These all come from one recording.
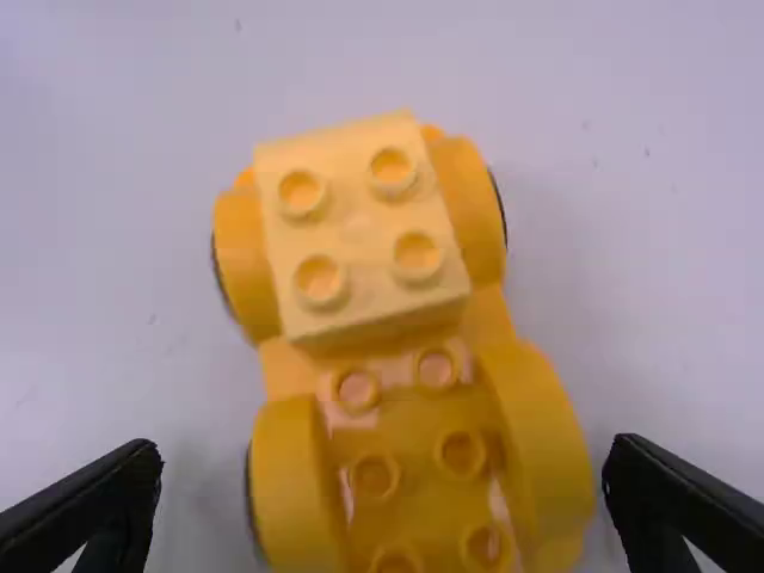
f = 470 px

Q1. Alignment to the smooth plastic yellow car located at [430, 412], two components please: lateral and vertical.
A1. right: 0.8 cm, then up: 1.5 cm

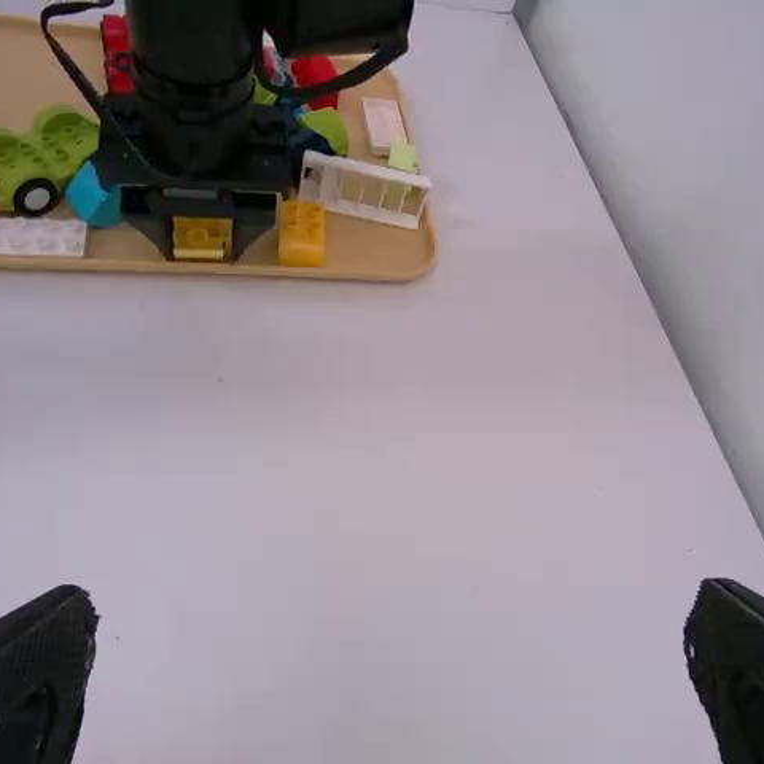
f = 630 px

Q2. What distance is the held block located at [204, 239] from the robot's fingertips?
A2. 36.7 cm

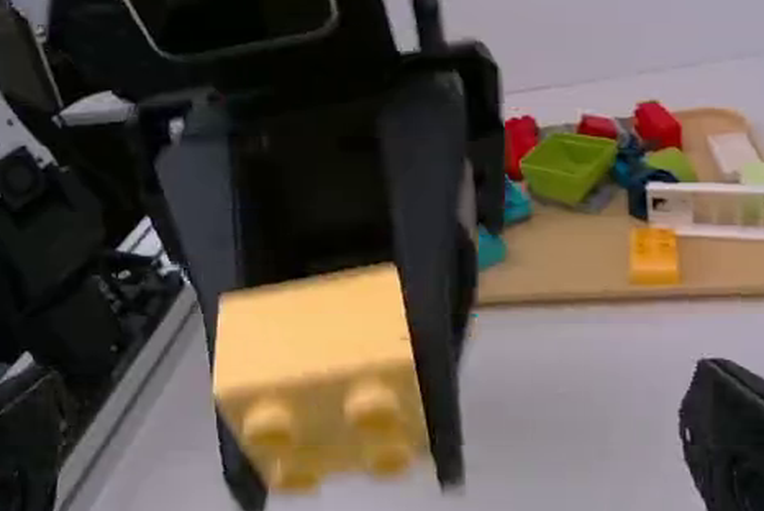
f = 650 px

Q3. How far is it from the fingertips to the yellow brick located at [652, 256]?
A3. 41.8 cm

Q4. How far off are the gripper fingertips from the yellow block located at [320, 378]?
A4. 1.0 cm

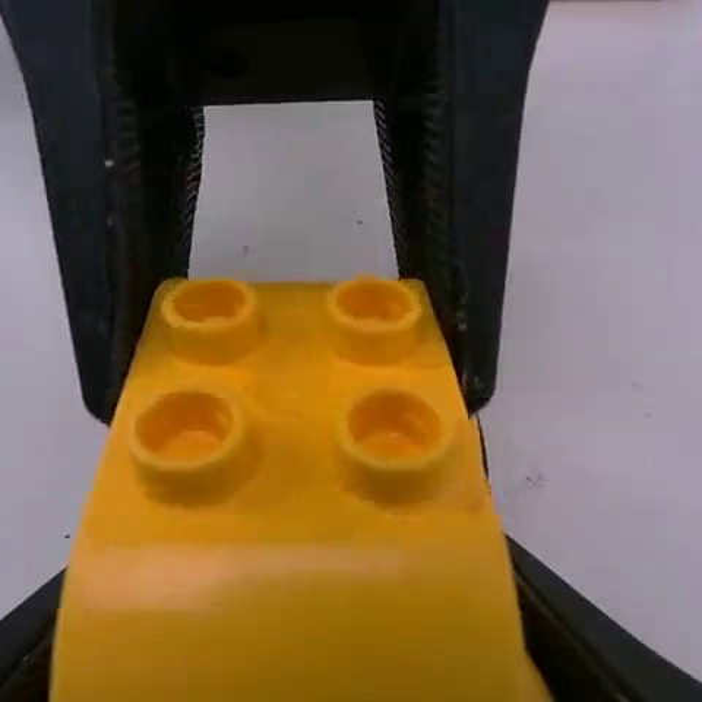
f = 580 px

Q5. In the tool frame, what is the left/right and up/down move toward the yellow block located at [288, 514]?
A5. left: 0.2 cm, then up: 3.3 cm

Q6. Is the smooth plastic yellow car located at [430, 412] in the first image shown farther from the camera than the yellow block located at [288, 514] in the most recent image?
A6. yes

